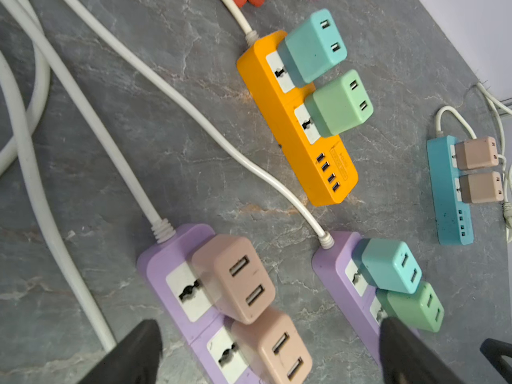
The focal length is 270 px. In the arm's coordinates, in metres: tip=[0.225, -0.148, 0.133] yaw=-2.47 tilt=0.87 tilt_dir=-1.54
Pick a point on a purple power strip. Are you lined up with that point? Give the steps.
Purple power strip: pixel (164, 256)
Going straight down, the gripper lands at: (174, 294)
Gap right in the picture ≈ -0.007 m
Gap up in the picture ≈ 0.021 m
Picture right, in the arm's axes = (cos(yaw), sin(yaw)) = (cos(-2.47), sin(-2.47)) = (-0.783, -0.622)
Picture up, in the arm's axes = (-sin(yaw), cos(yaw)) = (0.622, -0.783)
Move = gap right * picture right + gap up * picture up = -0.007 * (-0.783, -0.622) + 0.021 * (0.622, -0.783) = (0.019, -0.012) m
New position = tip + move = (0.225, -0.148) + (0.019, -0.012) = (0.244, -0.160) m
Distance to move = sqrt(0.019^2 + (-0.012)^2) = 0.022 m
Lined up (within 0.02 m)? 0.022 >= 0.02, so no
